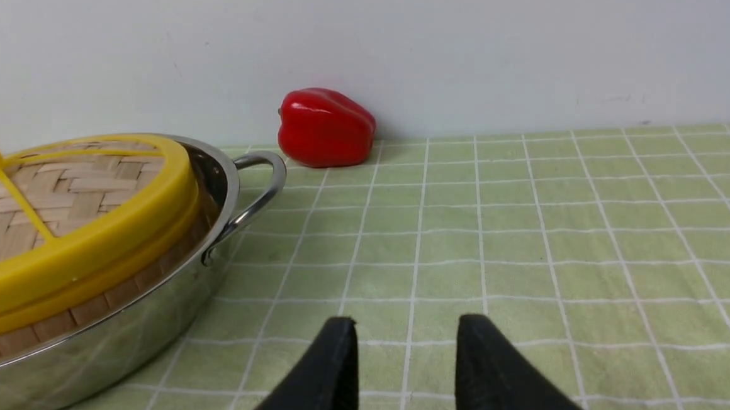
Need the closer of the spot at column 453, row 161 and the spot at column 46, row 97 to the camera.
The spot at column 453, row 161.
